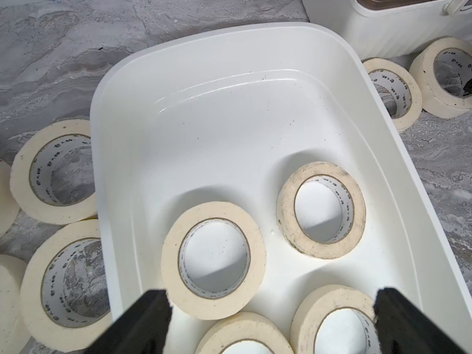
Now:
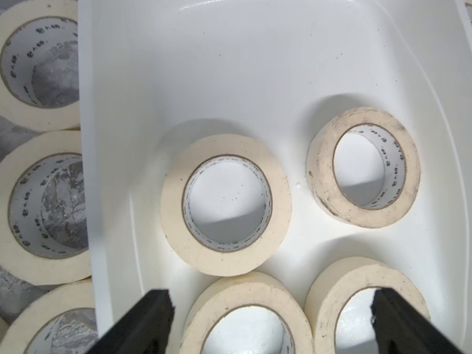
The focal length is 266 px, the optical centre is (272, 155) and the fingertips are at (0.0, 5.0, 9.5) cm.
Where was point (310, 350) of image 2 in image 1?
out of view
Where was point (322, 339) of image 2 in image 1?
out of view
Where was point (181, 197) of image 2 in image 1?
[177, 259]
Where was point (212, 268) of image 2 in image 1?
[207, 314]
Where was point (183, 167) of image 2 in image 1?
[176, 234]
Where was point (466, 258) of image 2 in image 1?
[414, 271]
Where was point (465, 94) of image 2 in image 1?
[384, 143]
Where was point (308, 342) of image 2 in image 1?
out of view
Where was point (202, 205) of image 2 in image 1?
[195, 263]
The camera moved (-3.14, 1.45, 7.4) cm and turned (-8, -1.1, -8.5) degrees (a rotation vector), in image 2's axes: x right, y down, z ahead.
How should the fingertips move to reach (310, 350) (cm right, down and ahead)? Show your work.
Same point in image 1: out of view, so can't triangulate
Estimated depth: about 22.9 cm
Right of the camera: about 3.3 cm
Down from the camera: about 15.7 cm
Offset = (right, down, depth) - fingertips = (3.3, 15.7, 22.9) - (0.0, 5.0, 9.5) = (3.3, 10.7, 13.4) cm
Would closing now pinch that exact spot? no
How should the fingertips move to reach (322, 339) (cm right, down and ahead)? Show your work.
Same point in image 1: out of view, so can't triangulate
Estimated depth: about 23.2 cm
Right of the camera: about 4.4 cm
Down from the camera: about 15.0 cm
Offset = (right, down, depth) - fingertips = (4.4, 15.0, 23.2) - (0.0, 5.0, 9.5) = (4.4, 10.0, 13.7) cm
Would closing now pinch that exact spot? no
